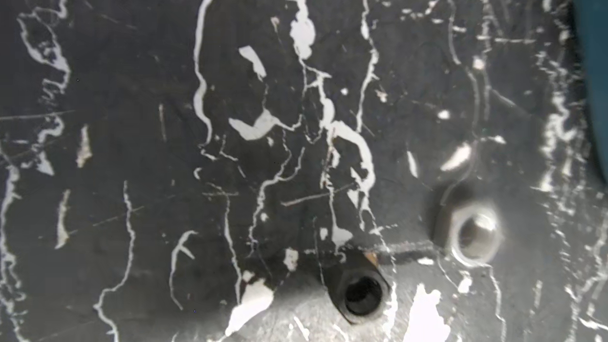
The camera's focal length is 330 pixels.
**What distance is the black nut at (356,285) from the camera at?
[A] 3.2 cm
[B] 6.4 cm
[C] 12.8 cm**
C

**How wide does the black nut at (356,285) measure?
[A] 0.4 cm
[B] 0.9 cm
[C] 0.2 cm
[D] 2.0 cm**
D

